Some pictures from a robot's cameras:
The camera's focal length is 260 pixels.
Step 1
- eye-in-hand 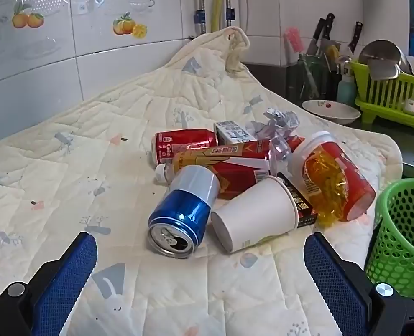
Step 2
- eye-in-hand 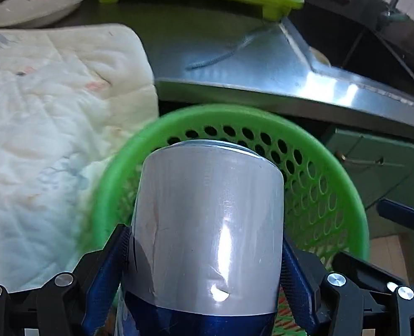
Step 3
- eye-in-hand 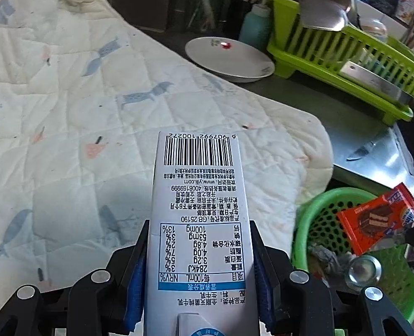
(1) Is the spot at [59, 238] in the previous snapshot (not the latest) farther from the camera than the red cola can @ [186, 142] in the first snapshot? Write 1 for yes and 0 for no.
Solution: 0
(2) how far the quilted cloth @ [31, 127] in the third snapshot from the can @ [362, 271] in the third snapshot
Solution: Approx. 548 mm.
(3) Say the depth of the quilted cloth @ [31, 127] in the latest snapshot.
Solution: Approx. 295 mm.
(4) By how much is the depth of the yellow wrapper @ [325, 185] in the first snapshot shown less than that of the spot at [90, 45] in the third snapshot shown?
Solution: 58 mm.
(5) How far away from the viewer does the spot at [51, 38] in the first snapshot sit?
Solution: Approx. 372 mm.
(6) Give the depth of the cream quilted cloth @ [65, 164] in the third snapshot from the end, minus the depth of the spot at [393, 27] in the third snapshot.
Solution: -146 mm.
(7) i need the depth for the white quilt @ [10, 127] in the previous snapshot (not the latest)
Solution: Approx. 173 mm.
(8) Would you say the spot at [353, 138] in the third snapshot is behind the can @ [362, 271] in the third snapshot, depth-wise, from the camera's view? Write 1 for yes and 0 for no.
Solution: 1
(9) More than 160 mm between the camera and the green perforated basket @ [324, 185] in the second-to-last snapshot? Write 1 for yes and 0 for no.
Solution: 1
